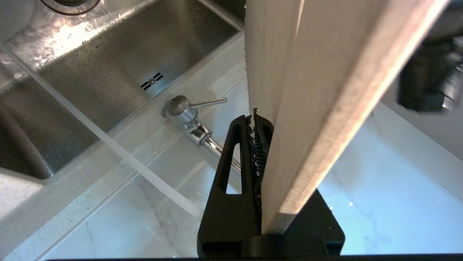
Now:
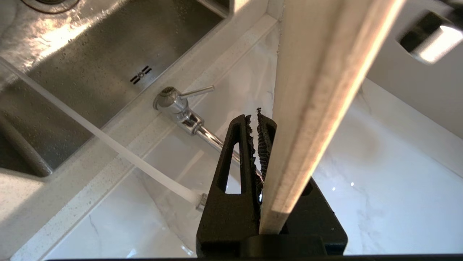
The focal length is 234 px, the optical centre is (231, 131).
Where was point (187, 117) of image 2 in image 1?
[195, 127]
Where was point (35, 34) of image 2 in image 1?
[50, 34]
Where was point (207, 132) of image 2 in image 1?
[213, 143]
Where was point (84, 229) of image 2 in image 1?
[79, 236]
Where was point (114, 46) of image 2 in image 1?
[127, 51]
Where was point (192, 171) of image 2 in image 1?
[196, 183]
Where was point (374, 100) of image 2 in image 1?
[385, 122]
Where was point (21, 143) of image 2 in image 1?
[25, 142]
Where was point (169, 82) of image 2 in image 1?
[180, 91]
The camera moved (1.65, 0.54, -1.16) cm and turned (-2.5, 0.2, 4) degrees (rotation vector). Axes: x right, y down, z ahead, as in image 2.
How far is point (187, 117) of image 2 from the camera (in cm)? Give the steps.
Same point in image 1: (195, 127)
Lens distortion: small
With the camera's turn undone = (195, 127) rotated by (2.5, -0.2, -4) degrees = (194, 119)
Parallax in x = 194 - 187 = 7 px, too small to triangulate
Estimated depth ≈ 48.5 cm
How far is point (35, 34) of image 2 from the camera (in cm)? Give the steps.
Same point in image 1: (50, 34)
Lens distortion: small
With the camera's turn undone = (50, 34) rotated by (2.5, -0.2, -4) degrees = (39, 35)
Parallax in x = 39 - 35 = 4 px, too small to triangulate
Estimated depth ≈ 43.9 cm
